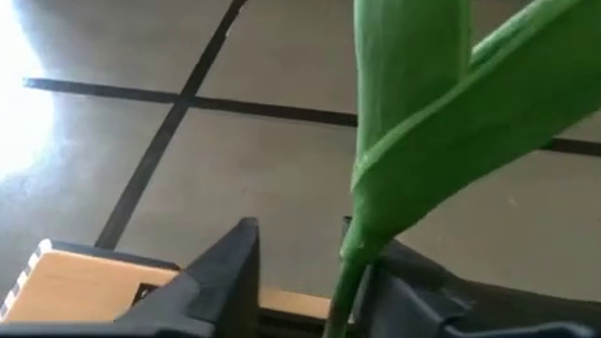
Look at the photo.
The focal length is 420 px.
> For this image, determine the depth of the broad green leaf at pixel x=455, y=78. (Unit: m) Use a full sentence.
The distance between the camera and the broad green leaf at pixel x=455, y=78 comes out to 0.07 m.
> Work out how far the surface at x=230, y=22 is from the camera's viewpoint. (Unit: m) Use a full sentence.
The camera depth at the surface at x=230, y=22 is 2.16 m.
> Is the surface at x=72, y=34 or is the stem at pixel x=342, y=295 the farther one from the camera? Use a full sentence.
Ranking the surface at x=72, y=34 and the stem at pixel x=342, y=295 by depth, the farther comes out as the surface at x=72, y=34.
